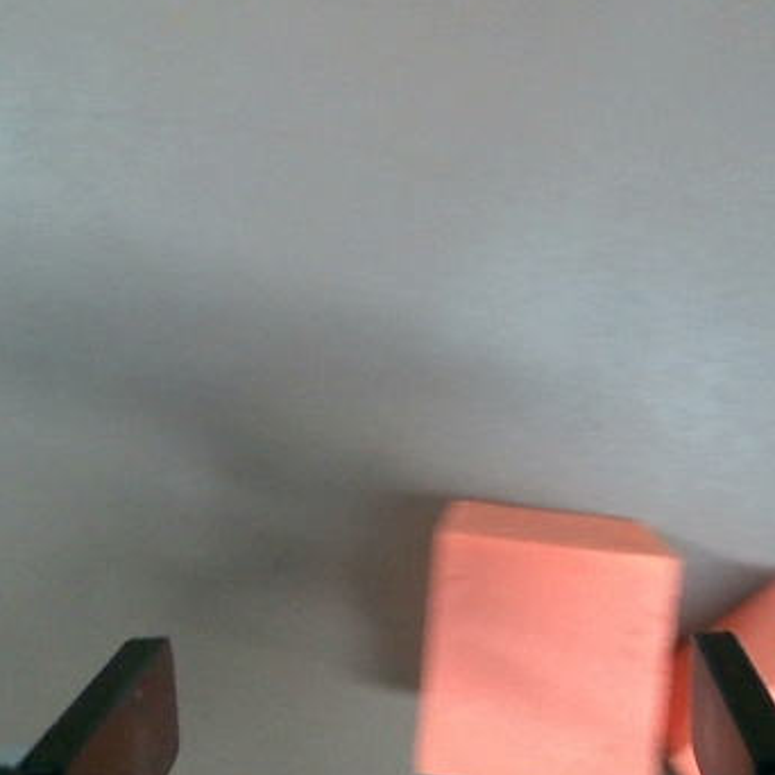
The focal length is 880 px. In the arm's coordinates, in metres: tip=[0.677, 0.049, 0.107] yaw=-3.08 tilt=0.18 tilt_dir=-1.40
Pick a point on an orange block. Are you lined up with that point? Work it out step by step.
Orange block: at (544, 646)
Spot straight below the gripper: (453, 578)
Offset right in the image: about 0.023 m
Offset up in the image: about -0.016 m
Image right, in the arm's axes = (cos(yaw), sin(yaw)) = (cos(-3.08), sin(-3.08)) = (-0.998, -0.062)
Image up, in the arm's axes = (-sin(yaw), cos(yaw)) = (0.062, -0.998)
Move = offset right * image right + offset up * image up = 0.023 * (-0.998, -0.062) + (-0.016) * (0.062, -0.998) = (-0.024, 0.015) m
New position = tip + move = (0.677, 0.049) + (-0.024, 0.015) = (0.653, 0.064) m
Length of the move = sqrt((-0.024)^2 + 0.015^2) = 0.028 m
Lined up (within 0.02 m)? 0.028 >= 0.02, so no
